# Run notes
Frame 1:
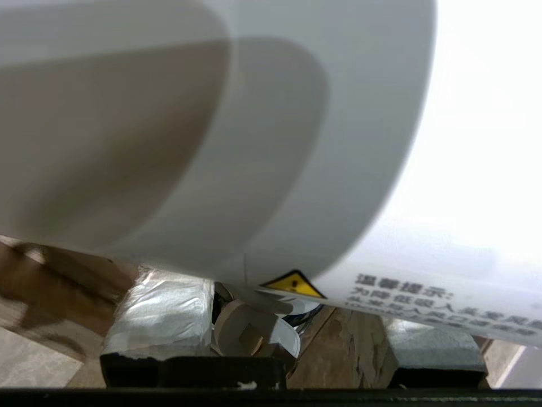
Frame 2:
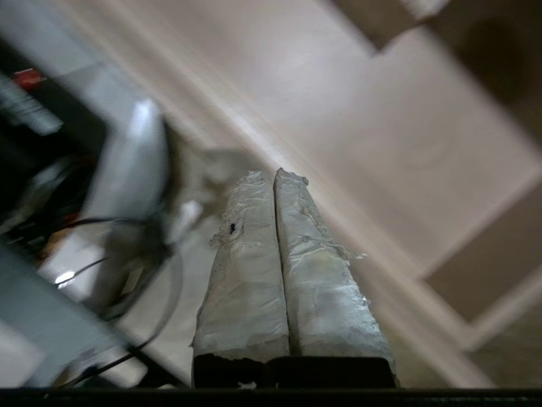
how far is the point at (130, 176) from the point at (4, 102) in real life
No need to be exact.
About 20 centimetres, straight-line.
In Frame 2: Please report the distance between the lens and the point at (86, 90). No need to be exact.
Estimated at 44 centimetres.
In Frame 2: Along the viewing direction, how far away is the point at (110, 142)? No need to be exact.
Approximately 45 centimetres.
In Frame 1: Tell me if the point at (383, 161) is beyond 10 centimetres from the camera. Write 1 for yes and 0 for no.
0
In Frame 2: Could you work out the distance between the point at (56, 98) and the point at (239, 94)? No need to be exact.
About 26 centimetres, straight-line.
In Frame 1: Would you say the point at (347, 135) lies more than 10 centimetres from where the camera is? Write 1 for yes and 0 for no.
0
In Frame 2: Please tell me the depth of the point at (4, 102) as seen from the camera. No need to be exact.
It's about 46 centimetres away.
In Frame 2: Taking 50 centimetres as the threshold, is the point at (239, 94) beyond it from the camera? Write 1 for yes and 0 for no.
0
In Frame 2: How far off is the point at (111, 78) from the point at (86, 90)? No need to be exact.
About 4 centimetres apart.
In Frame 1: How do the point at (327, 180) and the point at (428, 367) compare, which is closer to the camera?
I'd say the point at (327, 180).
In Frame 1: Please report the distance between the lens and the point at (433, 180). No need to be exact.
I'd say 5 centimetres.
